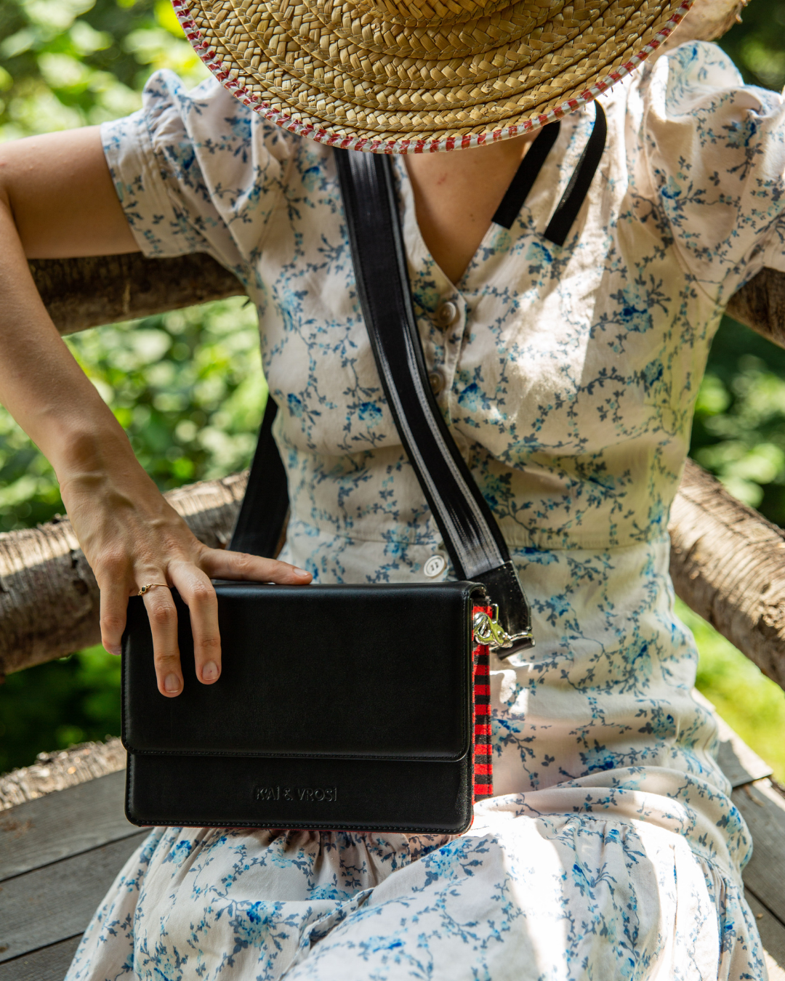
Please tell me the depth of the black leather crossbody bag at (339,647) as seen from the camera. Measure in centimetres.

84.7 cm.

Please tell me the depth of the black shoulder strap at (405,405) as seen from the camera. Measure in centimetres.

92.4 cm.

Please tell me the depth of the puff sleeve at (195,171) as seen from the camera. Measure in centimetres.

98.1 cm.

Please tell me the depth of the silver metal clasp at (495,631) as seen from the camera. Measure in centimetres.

87.9 cm.

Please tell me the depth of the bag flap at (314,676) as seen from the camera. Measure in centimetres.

84.8 cm.

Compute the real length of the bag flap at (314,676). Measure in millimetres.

218 mm.

